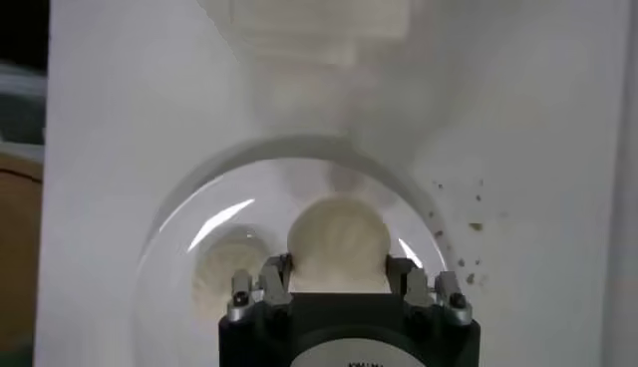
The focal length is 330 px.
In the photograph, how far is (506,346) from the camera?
350mm

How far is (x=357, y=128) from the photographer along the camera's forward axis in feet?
1.10

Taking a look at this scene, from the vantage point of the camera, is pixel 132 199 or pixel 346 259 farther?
pixel 132 199

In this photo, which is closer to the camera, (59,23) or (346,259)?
(346,259)

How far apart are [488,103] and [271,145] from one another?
0.23m

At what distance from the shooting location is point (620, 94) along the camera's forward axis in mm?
345

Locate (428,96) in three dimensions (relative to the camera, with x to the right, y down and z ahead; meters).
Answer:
(0.109, -0.092, 0.338)

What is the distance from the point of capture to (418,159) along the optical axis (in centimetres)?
33.9

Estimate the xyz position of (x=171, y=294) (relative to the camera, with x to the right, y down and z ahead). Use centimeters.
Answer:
(-14.7, 10.7, 31.6)

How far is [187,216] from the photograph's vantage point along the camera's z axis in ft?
1.01

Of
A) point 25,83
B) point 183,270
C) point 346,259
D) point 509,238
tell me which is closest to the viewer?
point 346,259

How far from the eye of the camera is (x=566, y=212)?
0.35 metres

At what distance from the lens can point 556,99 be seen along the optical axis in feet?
1.12

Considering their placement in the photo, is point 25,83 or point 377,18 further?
point 25,83

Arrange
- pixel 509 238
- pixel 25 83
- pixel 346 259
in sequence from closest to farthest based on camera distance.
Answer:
pixel 346 259
pixel 509 238
pixel 25 83

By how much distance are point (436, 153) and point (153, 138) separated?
29.1cm

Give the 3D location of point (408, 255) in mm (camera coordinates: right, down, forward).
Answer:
(85, 71, 326)

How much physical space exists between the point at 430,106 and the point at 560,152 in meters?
0.15

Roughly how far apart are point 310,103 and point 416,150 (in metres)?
0.12

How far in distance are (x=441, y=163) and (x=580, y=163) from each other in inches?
6.00

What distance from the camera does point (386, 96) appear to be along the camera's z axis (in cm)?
33.6

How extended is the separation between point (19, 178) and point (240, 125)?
3.598 ft

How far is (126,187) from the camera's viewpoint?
1.082 feet
